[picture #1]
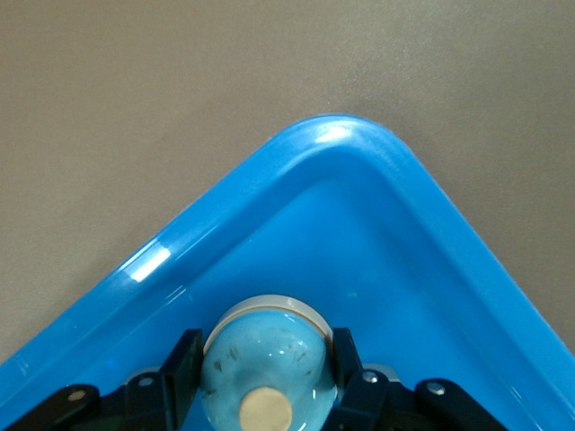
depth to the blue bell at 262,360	13.1 cm
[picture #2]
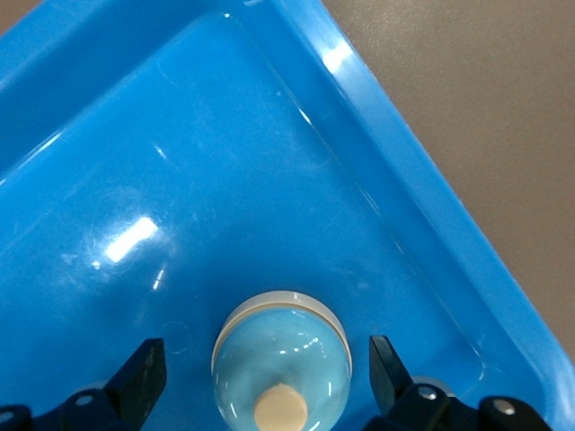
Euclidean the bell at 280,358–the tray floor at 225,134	9.9 cm
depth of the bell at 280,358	13.1 cm
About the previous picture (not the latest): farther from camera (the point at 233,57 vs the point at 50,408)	the point at 233,57
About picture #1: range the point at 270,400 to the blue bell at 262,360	1.4 cm
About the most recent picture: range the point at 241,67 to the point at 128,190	7.6 cm
